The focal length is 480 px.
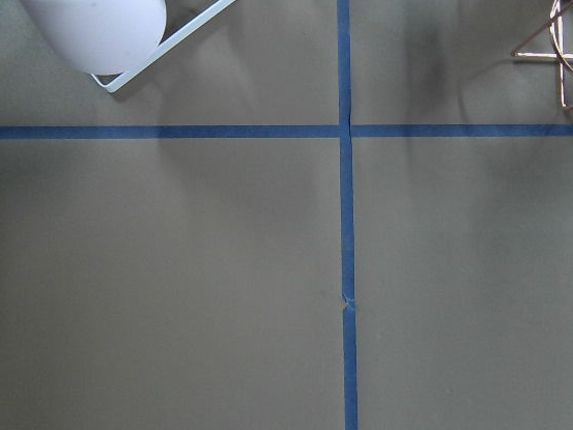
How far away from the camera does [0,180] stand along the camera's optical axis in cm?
37.0

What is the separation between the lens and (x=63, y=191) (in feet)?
1.219

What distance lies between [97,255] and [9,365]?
0.344 feet

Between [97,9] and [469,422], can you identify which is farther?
[469,422]

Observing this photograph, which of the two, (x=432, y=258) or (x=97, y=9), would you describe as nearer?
(x=97, y=9)

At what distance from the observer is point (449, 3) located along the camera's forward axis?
38.7 centimetres

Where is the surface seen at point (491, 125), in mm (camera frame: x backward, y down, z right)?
(-384, -71, 164)

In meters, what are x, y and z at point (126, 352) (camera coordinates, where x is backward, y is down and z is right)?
(-0.367, 0.105, -0.121)

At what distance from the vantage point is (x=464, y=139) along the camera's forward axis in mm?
383

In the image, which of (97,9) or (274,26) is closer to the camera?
(97,9)

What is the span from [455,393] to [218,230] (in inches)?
8.75

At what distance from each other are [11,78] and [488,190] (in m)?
0.384

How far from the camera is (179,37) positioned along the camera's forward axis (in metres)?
0.376

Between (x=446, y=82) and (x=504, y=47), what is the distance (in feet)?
0.185

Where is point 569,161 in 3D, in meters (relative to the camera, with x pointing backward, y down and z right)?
(-0.384, -0.043, 0.227)

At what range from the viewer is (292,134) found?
14.91 inches

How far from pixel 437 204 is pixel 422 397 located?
0.150 m

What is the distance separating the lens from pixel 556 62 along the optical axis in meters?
0.388

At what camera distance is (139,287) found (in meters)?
0.370

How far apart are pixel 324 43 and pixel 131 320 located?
264mm

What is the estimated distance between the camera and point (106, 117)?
0.375 m
